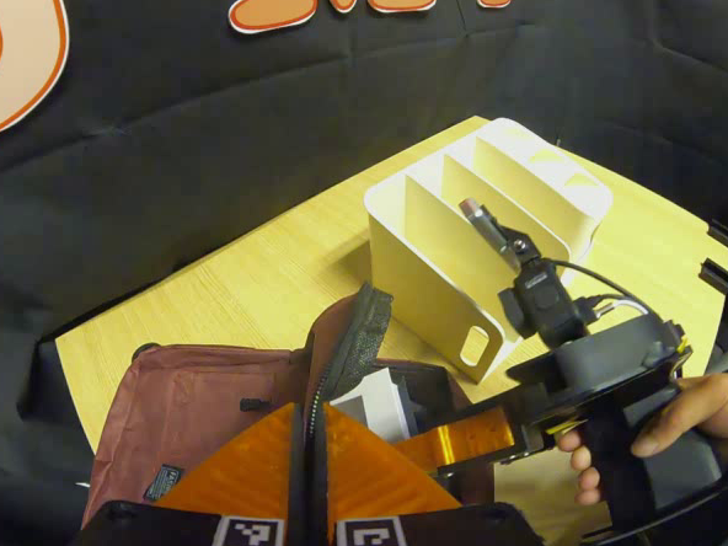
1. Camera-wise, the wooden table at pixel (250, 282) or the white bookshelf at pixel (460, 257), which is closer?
white bookshelf
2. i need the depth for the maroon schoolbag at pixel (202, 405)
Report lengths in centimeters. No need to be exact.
35
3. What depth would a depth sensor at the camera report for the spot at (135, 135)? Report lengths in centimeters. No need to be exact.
36
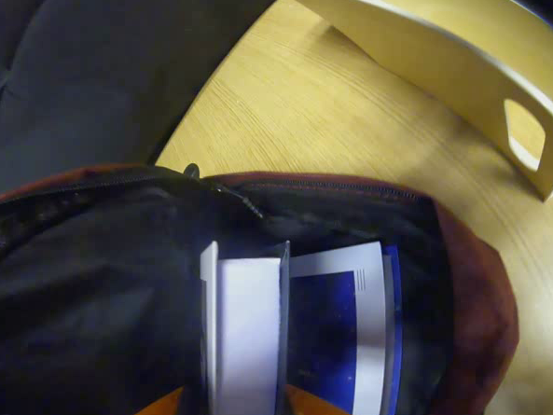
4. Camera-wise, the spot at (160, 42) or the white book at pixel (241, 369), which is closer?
white book at pixel (241, 369)
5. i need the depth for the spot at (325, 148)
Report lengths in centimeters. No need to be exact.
31
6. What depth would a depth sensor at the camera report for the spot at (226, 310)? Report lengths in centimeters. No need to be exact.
10
